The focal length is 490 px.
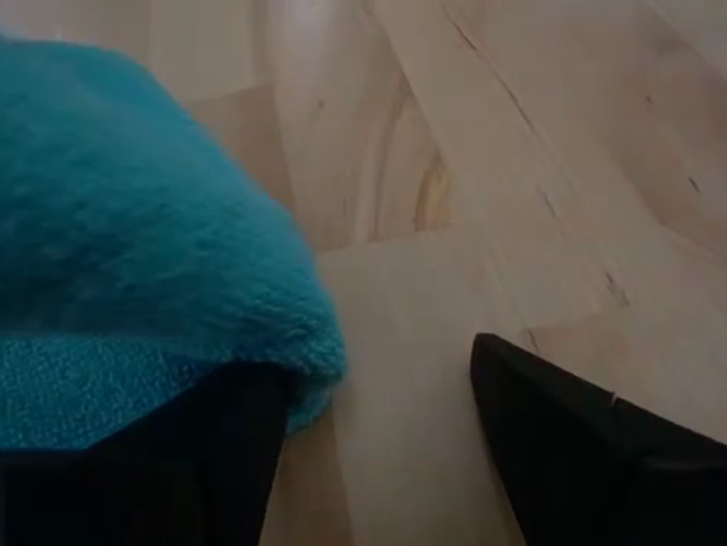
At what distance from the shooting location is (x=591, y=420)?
0.068m

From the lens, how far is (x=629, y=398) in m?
0.110

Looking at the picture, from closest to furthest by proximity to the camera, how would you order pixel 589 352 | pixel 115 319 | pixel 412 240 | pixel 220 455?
pixel 220 455 → pixel 115 319 → pixel 589 352 → pixel 412 240

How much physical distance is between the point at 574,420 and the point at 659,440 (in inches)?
0.41

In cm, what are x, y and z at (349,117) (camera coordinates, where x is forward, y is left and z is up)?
(16.4, 0.5, 5.2)

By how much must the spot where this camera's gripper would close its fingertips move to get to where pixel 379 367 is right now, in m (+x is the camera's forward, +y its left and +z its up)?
(0.008, 0.003, -0.003)

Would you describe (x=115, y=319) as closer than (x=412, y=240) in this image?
Yes

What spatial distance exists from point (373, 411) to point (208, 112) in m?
0.120

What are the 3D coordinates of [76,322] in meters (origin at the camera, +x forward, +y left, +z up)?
(0.081, 0.049, -0.008)

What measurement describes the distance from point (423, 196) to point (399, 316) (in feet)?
0.129

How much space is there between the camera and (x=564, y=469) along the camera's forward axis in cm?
7.3

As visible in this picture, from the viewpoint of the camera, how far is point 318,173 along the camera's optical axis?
0.497ft

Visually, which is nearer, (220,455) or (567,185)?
(220,455)

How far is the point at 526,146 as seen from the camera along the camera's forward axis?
0.495 feet

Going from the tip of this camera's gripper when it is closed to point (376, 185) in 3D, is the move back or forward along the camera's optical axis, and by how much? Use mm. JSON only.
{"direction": "forward", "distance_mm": 38}

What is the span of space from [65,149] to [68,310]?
0.085ft

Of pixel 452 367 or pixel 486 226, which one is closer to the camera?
pixel 452 367

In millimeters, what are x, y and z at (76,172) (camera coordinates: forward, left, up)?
(73, 44, 15)

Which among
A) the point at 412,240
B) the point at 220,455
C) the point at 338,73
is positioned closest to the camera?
the point at 220,455

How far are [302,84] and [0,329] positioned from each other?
0.424 feet

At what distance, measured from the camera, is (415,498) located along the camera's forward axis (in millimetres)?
102

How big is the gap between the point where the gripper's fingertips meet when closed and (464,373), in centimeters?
1.9

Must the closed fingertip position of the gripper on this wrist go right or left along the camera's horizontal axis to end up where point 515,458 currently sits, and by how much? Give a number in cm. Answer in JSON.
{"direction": "right", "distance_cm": 2.1}

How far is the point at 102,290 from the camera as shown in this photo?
7.9 centimetres

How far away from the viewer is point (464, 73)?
0.171m

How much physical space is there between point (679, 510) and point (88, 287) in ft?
0.280

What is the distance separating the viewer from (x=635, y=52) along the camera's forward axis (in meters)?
0.170
